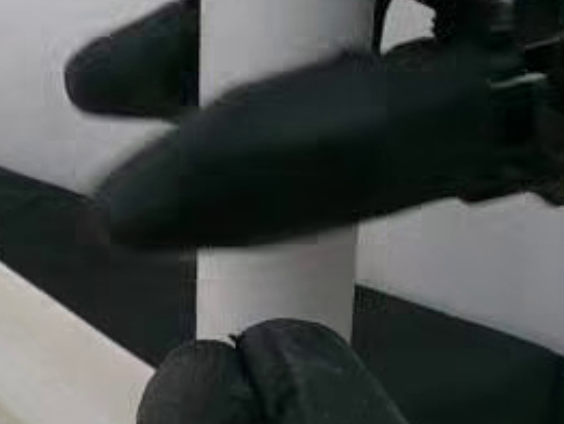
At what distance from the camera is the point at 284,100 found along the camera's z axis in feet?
0.475

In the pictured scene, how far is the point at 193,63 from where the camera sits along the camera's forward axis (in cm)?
20.6

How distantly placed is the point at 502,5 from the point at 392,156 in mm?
34

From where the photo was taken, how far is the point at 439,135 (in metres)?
0.150

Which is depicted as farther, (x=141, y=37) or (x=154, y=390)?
(x=141, y=37)

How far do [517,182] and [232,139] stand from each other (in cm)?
5.3

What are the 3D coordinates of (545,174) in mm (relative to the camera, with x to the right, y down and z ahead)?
(45, -6, 161)

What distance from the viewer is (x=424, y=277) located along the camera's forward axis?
41.5cm

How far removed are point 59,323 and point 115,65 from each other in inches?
5.27

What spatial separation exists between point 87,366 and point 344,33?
0.169 meters

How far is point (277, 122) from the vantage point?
0.468 feet

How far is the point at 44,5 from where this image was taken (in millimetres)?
485

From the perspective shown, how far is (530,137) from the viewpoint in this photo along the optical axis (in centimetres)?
15.8

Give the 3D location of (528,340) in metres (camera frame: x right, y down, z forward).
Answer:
(0.107, 0.057, 0.398)

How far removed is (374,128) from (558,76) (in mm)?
41

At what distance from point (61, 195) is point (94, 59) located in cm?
32.0

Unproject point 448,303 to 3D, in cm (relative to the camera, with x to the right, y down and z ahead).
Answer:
(7.5, 4.3, 41.2)

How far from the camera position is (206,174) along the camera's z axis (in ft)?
0.465

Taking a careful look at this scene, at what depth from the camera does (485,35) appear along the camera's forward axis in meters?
0.160
